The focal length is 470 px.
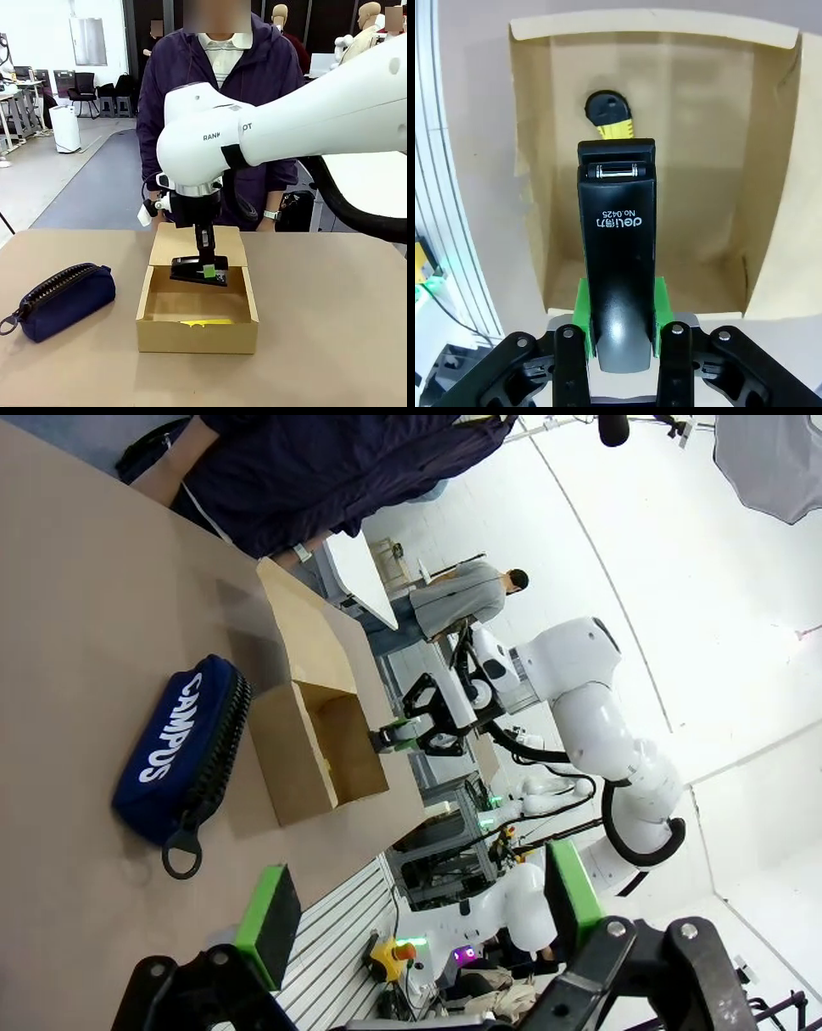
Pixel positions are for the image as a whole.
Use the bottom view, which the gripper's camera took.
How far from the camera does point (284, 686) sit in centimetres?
60.1

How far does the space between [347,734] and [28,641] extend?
0.581 metres

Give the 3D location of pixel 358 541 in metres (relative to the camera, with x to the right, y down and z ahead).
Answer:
(-0.207, -0.739, 1.718)

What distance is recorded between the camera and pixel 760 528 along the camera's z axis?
3.283 metres

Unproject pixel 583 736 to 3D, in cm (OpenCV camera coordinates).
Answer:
(23.8, 0.9, 61.6)

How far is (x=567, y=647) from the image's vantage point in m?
0.590

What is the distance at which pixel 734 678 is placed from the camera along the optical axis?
3.495m

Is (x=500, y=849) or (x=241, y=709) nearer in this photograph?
(x=241, y=709)

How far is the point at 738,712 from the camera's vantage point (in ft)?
11.459

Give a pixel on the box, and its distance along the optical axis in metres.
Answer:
(309, 743), 0.592 metres

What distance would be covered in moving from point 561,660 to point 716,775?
13.097 feet

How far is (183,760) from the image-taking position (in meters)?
0.366

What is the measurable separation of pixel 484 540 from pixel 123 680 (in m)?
4.283

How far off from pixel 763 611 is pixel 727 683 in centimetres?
82.0

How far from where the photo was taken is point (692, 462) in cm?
346.2

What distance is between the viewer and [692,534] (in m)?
3.530

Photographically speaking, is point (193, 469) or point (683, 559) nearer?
point (193, 469)

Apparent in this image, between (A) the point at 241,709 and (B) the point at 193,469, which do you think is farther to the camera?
(B) the point at 193,469
